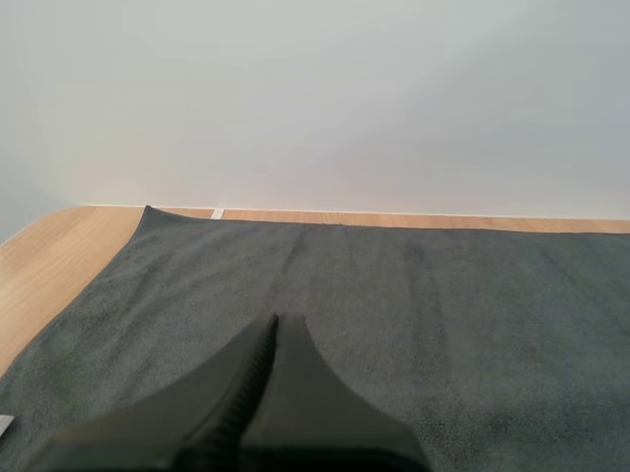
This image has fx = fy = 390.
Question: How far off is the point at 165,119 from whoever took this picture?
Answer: approx. 44.6 centimetres

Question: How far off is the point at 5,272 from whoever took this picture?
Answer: approx. 38.8 centimetres

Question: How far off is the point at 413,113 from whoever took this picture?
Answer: approx. 42.8 centimetres

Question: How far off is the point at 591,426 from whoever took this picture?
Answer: approx. 24.3 centimetres

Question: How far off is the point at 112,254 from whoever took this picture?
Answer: approx. 41.5 centimetres

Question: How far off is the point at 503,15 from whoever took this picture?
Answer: approx. 37.2 centimetres

